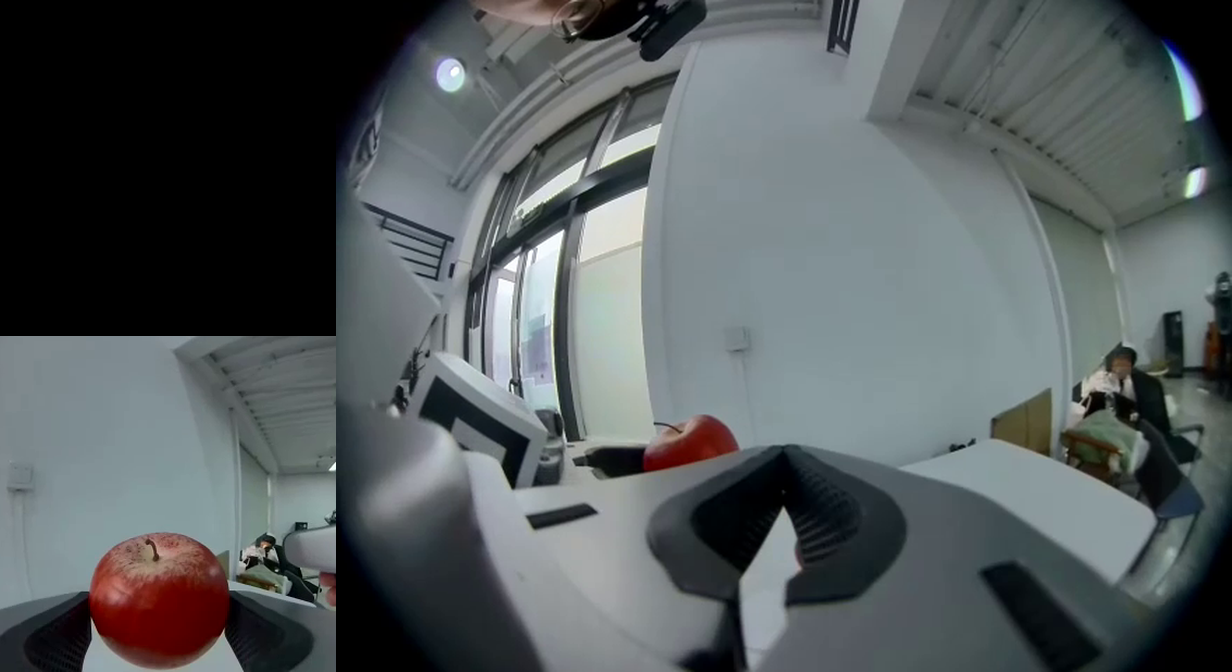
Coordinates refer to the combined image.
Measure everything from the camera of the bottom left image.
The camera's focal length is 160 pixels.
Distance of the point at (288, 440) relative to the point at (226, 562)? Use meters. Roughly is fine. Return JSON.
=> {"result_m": 3.11}
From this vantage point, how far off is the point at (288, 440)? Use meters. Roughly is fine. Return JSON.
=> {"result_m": 3.00}
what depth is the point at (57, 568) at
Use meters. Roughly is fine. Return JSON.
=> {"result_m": 0.50}
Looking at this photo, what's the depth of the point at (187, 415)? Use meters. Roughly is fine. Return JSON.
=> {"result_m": 1.13}
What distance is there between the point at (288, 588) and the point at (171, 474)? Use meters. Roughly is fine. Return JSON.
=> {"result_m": 1.53}
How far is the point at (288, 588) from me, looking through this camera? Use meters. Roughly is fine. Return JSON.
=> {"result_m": 1.27}
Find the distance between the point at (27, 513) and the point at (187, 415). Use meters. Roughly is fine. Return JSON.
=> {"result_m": 1.14}
